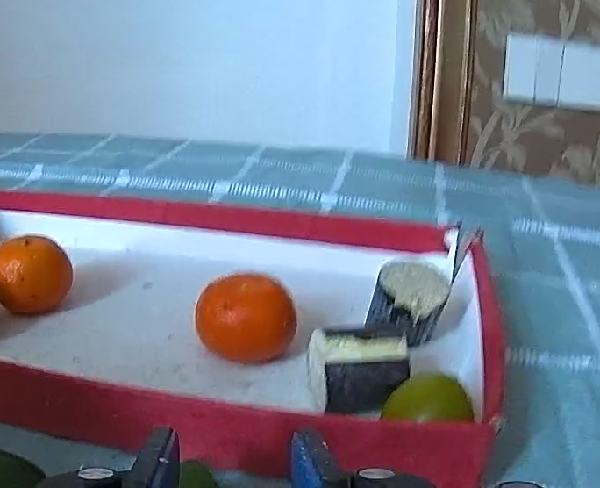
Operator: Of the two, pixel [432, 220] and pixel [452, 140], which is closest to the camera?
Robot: That's pixel [432, 220].
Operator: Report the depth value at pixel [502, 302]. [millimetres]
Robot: 372 mm.
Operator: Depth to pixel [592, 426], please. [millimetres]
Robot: Around 262 mm.
